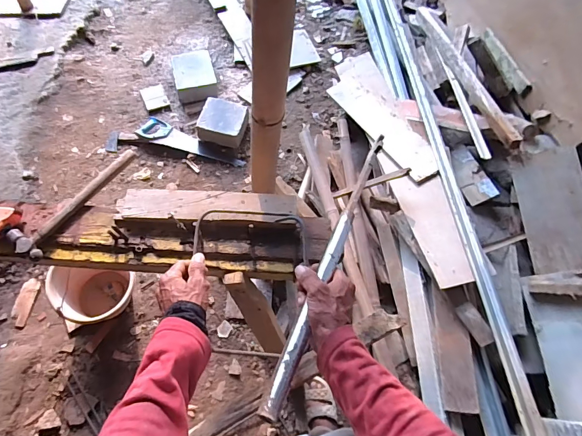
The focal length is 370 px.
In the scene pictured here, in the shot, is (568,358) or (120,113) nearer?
(568,358)

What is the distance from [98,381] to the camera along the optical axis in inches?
52.34

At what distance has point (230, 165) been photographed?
181.6 centimetres

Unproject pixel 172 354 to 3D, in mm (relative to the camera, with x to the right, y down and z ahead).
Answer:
(-139, 159, 421)

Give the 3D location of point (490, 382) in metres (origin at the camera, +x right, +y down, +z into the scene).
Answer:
(0.626, 0.522, 1.245)

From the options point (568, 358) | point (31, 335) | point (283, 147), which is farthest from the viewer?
point (283, 147)

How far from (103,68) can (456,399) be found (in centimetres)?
231.2

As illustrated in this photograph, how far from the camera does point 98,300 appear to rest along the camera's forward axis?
1422 millimetres

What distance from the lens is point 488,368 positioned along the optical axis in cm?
125.3

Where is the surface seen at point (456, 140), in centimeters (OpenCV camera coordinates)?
(72.5, -34.3, 172.4)

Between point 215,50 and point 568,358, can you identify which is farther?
point 215,50

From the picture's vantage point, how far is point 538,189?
143.7 cm

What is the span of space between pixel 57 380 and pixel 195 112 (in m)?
1.403

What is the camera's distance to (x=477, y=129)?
1.598m

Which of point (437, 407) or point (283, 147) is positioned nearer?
point (437, 407)

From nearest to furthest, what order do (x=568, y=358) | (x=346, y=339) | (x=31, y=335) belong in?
(x=346, y=339) → (x=568, y=358) → (x=31, y=335)

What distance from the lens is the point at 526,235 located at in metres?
1.462

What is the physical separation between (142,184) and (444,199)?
1.310m

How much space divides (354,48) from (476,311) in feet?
5.554

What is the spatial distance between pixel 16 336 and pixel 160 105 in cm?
131.2

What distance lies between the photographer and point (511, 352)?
113.4 cm

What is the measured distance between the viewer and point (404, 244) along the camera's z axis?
145.6 cm

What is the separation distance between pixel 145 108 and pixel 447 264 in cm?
166.9
